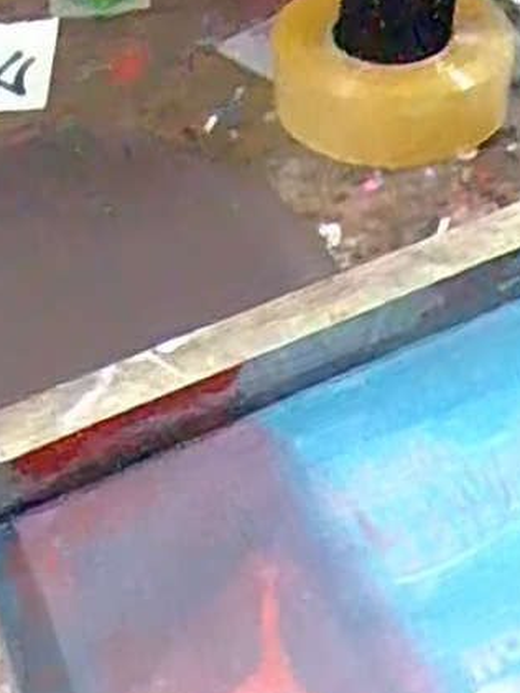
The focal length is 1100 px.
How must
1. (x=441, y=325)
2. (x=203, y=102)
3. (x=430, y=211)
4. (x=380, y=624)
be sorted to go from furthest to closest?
(x=203, y=102) > (x=430, y=211) > (x=441, y=325) > (x=380, y=624)

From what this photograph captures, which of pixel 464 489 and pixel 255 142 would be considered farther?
pixel 255 142

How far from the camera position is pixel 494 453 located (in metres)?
0.52

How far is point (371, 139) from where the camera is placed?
67.2 centimetres

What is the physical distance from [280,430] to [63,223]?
0.779ft

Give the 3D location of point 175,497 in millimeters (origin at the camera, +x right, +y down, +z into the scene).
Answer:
(-39, 69, 514)

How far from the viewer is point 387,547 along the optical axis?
49.5 centimetres

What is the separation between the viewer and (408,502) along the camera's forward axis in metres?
0.51

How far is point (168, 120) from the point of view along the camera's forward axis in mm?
711

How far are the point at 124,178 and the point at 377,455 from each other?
10.39 inches

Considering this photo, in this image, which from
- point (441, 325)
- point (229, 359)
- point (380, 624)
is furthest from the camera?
point (441, 325)

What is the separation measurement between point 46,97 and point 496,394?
1.261ft

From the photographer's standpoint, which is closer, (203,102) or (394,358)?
(394,358)

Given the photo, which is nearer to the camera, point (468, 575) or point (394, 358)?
point (468, 575)

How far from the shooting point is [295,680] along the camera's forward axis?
1.512 ft

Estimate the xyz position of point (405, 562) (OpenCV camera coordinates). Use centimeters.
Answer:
(6.4, 9.4, 49.0)

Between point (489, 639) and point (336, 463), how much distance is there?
10.7cm

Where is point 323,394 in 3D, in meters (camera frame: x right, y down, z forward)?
(0.032, 0.023, 0.548)

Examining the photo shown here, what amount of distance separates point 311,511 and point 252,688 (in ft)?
0.27

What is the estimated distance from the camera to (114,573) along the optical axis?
1.624 feet

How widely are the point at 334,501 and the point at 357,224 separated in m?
0.20

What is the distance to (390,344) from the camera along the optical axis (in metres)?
0.56

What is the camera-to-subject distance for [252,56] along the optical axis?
0.74 metres
